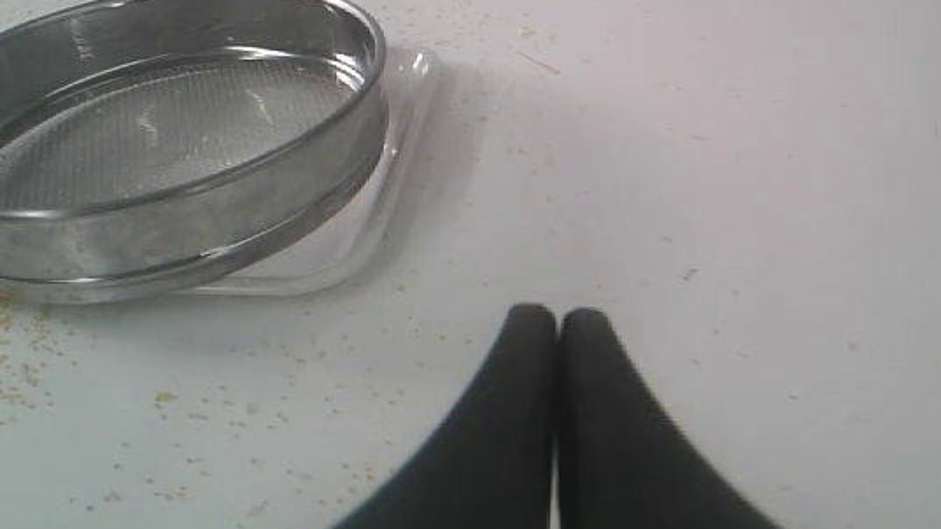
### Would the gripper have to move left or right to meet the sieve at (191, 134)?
Left.

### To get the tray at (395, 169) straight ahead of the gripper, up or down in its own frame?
Down.

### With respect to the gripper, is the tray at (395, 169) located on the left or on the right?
Left.

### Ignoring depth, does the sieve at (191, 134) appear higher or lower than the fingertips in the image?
Higher.

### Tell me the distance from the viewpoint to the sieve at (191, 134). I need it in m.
0.447 meters.

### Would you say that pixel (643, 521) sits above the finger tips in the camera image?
No.

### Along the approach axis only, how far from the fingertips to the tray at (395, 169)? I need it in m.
0.282 meters.

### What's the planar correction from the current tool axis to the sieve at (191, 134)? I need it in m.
0.184 meters to the left, then 0.081 meters down.

